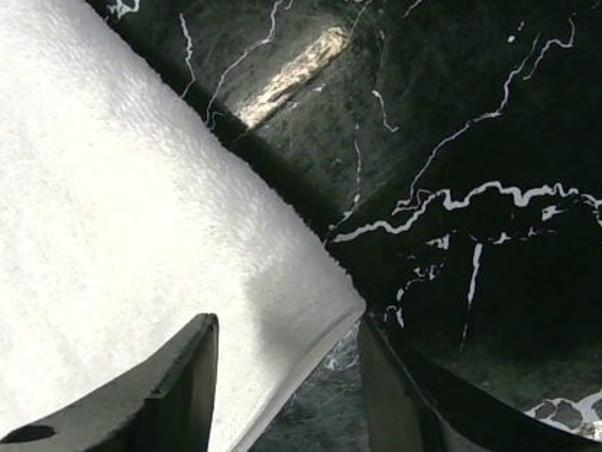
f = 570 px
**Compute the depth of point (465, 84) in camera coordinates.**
15.3 cm

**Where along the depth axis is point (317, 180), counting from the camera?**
17.4 cm

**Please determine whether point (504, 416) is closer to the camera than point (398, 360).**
yes

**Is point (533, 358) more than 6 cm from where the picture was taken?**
yes

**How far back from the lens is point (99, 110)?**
18.1 cm

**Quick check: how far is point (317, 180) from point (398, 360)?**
7.8 cm

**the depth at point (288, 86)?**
17.3 cm

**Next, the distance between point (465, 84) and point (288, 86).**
5.2 cm

